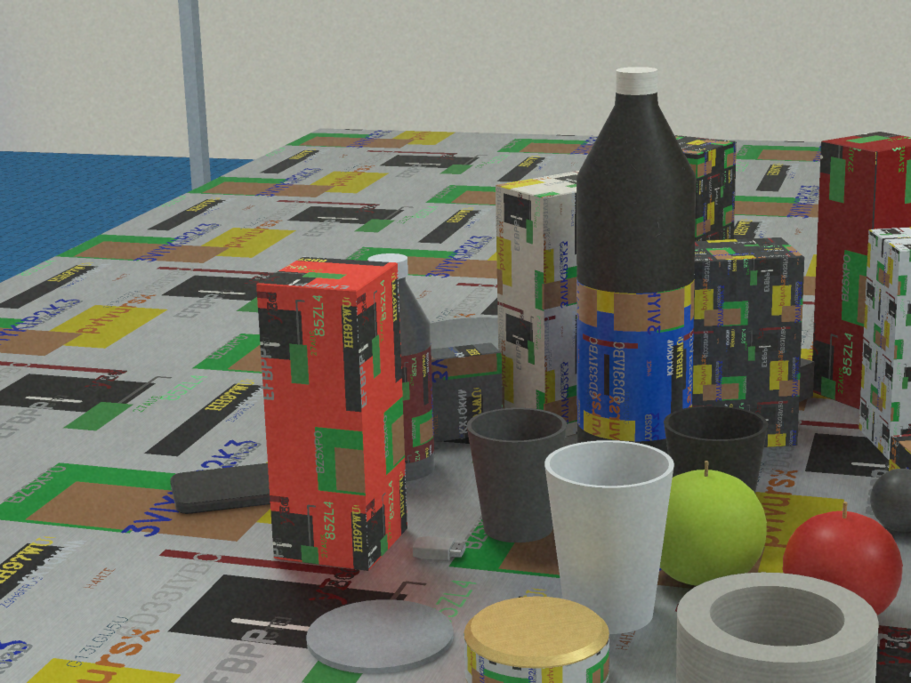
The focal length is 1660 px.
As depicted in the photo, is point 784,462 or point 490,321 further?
point 490,321

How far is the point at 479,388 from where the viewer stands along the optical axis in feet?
4.472

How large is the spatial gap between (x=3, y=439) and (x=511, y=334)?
43.7 centimetres

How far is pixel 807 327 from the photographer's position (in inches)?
64.77

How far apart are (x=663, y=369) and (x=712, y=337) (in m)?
0.090

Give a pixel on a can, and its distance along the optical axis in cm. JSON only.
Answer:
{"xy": [536, 643], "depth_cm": 95.3}

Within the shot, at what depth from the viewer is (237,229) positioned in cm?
211.6

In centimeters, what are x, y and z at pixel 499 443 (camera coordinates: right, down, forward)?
(3.0, 7.0, 114.1)

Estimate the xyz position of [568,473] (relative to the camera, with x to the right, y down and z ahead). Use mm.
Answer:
(72, 84, 1062)

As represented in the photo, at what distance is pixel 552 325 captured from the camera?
133.3cm

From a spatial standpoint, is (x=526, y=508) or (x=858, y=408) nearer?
(x=526, y=508)

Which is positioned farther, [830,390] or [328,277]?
[830,390]

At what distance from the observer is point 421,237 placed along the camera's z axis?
2049 mm

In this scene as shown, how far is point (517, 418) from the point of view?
1.203m

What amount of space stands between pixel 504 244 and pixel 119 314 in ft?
1.856

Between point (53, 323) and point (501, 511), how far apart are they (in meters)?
0.735

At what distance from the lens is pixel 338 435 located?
1109mm

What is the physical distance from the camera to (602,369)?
1237 millimetres
